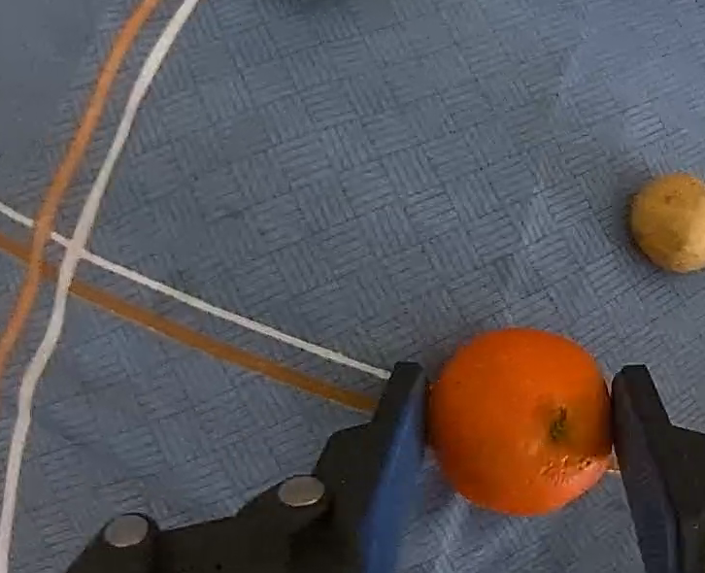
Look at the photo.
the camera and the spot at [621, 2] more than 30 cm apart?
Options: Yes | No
No

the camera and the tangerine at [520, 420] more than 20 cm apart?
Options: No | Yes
No

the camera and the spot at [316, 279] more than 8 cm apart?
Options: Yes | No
Yes

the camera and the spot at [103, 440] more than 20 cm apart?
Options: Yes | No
No

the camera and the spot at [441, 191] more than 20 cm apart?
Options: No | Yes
No

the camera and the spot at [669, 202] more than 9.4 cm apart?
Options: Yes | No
Yes

